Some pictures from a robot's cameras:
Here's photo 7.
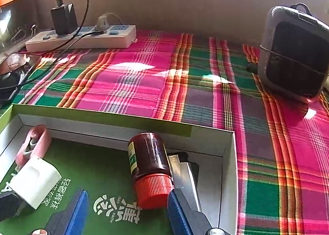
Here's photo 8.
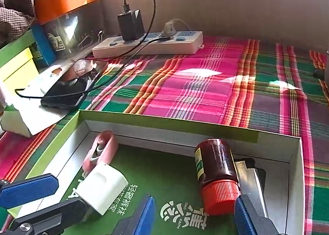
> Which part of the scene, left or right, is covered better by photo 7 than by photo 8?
right
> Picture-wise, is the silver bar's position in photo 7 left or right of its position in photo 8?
left
